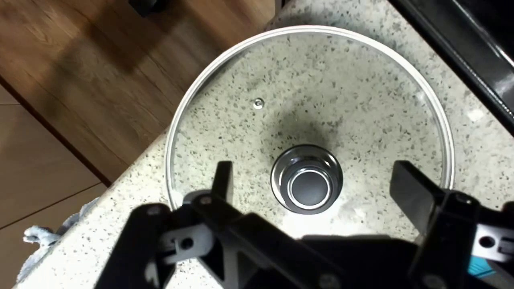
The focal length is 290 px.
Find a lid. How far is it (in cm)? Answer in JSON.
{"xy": [309, 106], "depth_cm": 27.4}
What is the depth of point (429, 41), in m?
0.257
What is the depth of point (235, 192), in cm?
29.2
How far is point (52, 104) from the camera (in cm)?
116.9
